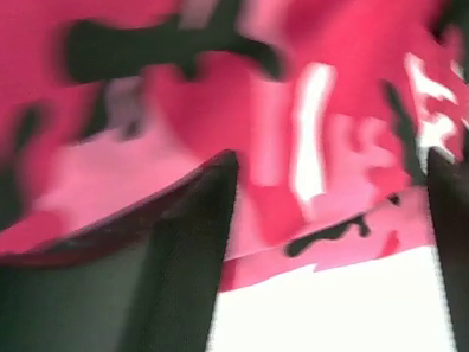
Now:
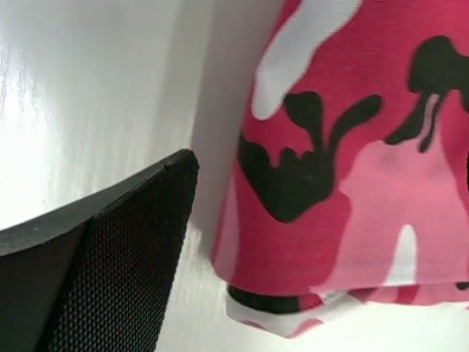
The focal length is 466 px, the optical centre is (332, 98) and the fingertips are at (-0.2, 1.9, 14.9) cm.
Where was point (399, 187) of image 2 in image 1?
[118, 181]
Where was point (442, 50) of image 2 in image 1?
[98, 32]
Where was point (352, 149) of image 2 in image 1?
[37, 161]
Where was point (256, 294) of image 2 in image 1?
out of view
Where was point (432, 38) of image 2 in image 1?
[73, 25]
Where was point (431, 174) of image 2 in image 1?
[161, 156]
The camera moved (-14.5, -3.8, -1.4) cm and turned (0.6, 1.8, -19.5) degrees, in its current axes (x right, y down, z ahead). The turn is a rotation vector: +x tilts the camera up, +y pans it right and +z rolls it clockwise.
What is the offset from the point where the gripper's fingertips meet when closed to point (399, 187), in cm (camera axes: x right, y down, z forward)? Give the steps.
In image 1: (118, 181)
Lens distortion: small
With the camera's turn undone = (118, 181) rotated by (-0.6, -1.8, 19.5) degrees = (83, 107)
Disparity in x = 83 - 399 = -316 px
Pixels from centre = 83 - 332 = -249 px
Depth = (focal length * move right - pixels from centre * move ahead) / disparity = (466 * (-14.5) - (-249) * (-1.4)) / (-316) = (-6757 - 348.6) / (-316) = -7105.6 / (-316) = 22.5 cm
Right of the camera = (x - centre x) * depth / focal length = (399 - 332) * 22.5 / 466 = 3.2 cm
Down from the camera = (y - centre y) * depth / focal length = (187 - 98) * 22.5 / 466 = 4.3 cm
Offset = (right, down, depth) - fingertips = (3.2, 4.3, 22.5) - (-0.2, 1.9, 14.9) = (3.4, 2.4, 7.6) cm
Would the fingertips close on that exact spot? no
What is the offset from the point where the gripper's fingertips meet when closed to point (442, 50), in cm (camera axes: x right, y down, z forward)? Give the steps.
In image 1: (98, 32)
Lens distortion: small
With the camera's turn undone = (98, 32) rotated by (-0.6, -1.8, 19.5) degrees = (116, -42)
Disparity in x = 116 - 442 = -326 px
Pixels from centre = 116 - 332 = -216 px
Depth = (focal length * move right - pixels from centre * move ahead) / disparity = (466 * (-14.5) - (-216) * (-1.4)) / (-326) = (-6757 - 302.4) / (-326) = -7059.4 / (-326) = 21.7 cm
Right of the camera = (x - centre x) * depth / focal length = (442 - 332) * 21.7 / 466 = 5.1 cm
Down from the camera = (y - centre y) * depth / focal length = (50 - 98) * 21.7 / 466 = -2.2 cm
Offset = (right, down, depth) - fingertips = (5.1, -2.2, 21.7) - (-0.2, 1.9, 14.9) = (5.3, -4.1, 6.8) cm
Would the fingertips close on that exact spot? no
